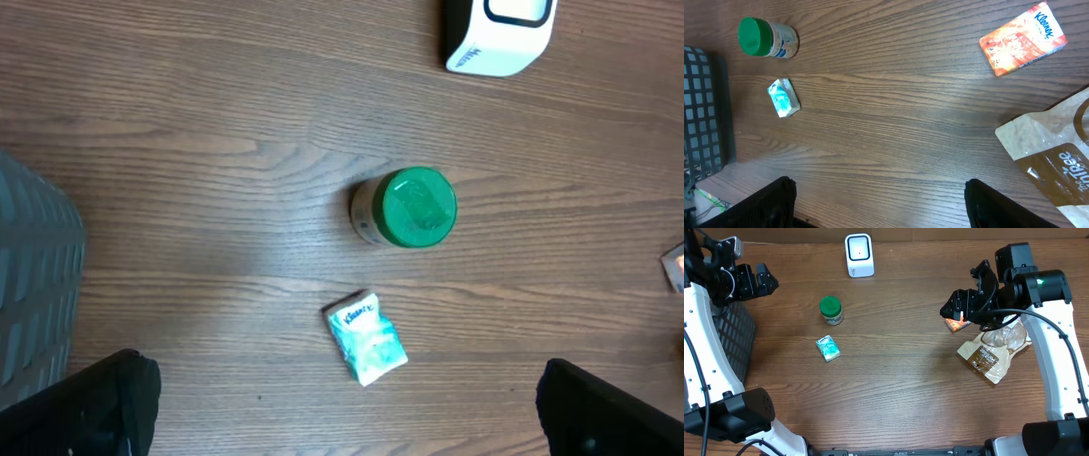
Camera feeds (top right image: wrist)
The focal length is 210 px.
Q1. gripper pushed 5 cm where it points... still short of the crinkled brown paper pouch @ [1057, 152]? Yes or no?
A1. Yes

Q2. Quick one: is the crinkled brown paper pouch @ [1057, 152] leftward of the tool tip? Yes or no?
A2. No

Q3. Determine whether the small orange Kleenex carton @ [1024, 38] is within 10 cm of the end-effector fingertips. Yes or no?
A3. No

